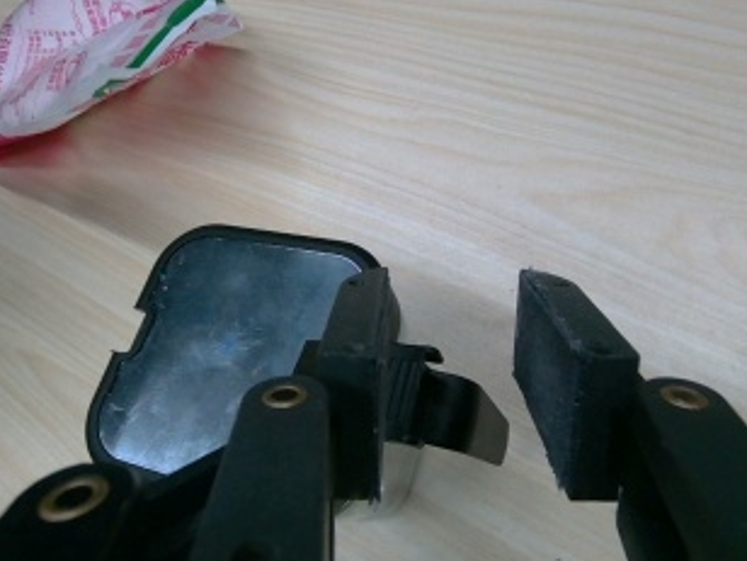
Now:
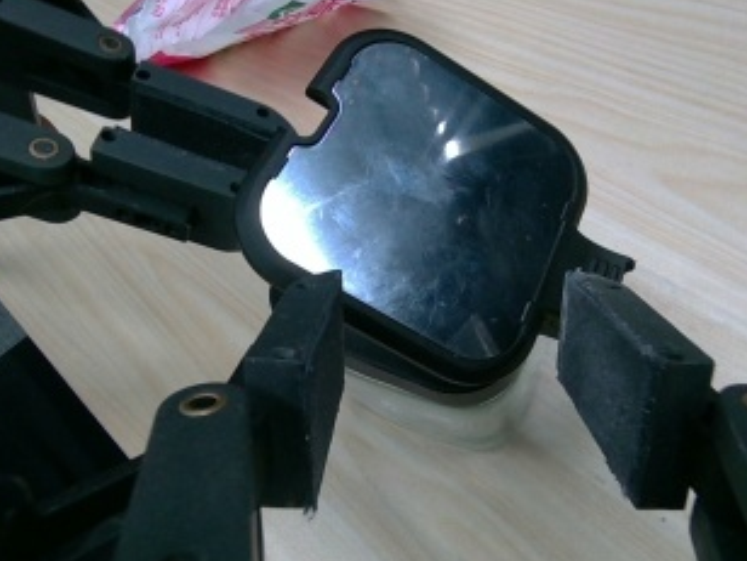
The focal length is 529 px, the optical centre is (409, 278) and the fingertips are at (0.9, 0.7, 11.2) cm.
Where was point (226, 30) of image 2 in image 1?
[62, 108]
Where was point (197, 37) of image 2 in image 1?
[36, 116]
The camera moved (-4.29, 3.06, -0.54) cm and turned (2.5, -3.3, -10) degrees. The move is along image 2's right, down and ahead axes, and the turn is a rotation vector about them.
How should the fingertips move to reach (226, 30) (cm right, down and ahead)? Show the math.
Same point in image 1: (62, 108)
Lens distortion: small
With the camera's turn undone = (62, 108) rotated by (-2.5, 3.3, 10) degrees = (139, 86)
Parallax in x = 139 − 226 = -87 px
Pixels from centre = 139 − 409 = -270 px
Depth = (focal length × move right − pixels from centre × move ahead) / parallax = (529 × (-4.29) − (-270) × (-0.54)) / (-87) = (-2269.41 − 145.8) / (-87) = -2415.21 / (-87) = 27.8 cm
Right of the camera ≈ -9.7 cm
Down from the camera ≈ -13.2 cm
From the fingertips = (right, down, depth) − fingertips = (-9.7, -13.2, 27.8) − (0.9, 0.7, 11.2) = (-10.6, -13.9, 16.6) cm
Would the fingertips close on that exact spot? no
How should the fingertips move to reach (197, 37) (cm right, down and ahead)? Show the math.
Same point in image 1: (36, 116)
Lens distortion: small
With the camera's turn undone = (36, 116) rotated by (-2.5, 3.3, 10) degrees = (114, 90)
Parallax in x = 114 − 197 = -83 px
Pixels from centre = 114 − 409 = -295 px
Depth = (focal length × move right − pixels from centre × move ahead) / parallax = (529 × (-4.29) − (-295) × (-0.54)) / (-83) = (-2269.41 − 159.3) / (-83) = -2428.71 / (-83) = 29.3 cm
Right of the camera ≈ -11.8 cm
Down from the camera ≈ -13.5 cm
From the fingertips = (right, down, depth) − fingertips = (-11.8, -13.5, 29.3) − (0.9, 0.7, 11.2) = (-12.7, -14.2, 18.1) cm
Would the fingertips close on that exact spot? no
